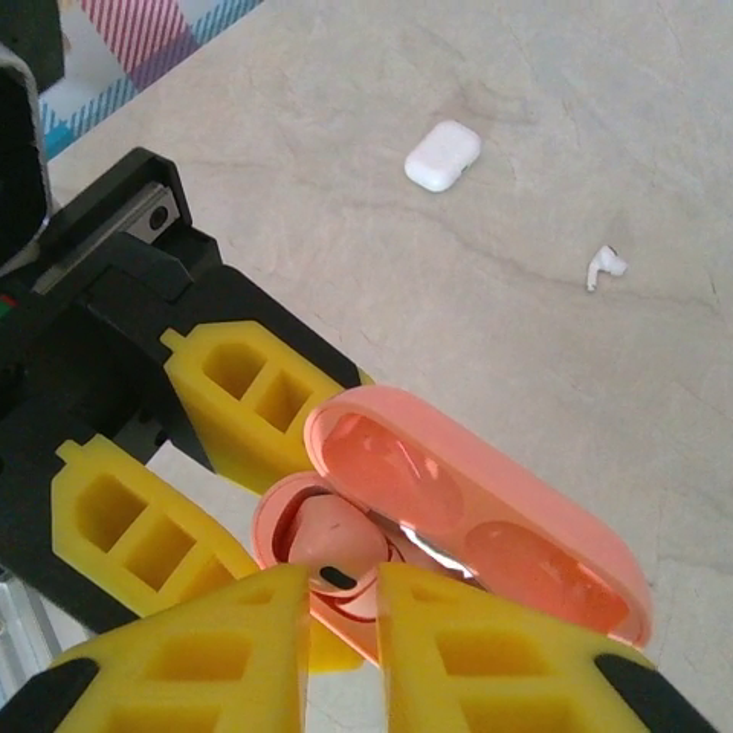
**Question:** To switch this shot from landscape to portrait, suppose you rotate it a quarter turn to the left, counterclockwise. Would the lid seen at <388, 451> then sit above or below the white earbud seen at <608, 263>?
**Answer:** below

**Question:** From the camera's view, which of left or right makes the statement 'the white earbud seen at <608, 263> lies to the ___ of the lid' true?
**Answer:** right

